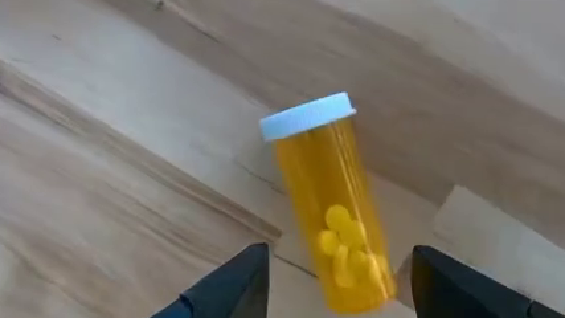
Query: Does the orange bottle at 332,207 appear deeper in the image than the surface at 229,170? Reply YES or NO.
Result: NO
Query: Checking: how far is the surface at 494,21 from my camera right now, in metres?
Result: Roughly 0.137 metres
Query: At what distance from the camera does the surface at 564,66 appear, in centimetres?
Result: Roughly 13.7 centimetres
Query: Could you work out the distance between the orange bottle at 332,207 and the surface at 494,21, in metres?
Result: Roughly 0.081 metres
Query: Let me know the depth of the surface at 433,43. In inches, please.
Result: Roughly 5.5 inches
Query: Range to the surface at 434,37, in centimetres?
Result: Roughly 13.9 centimetres
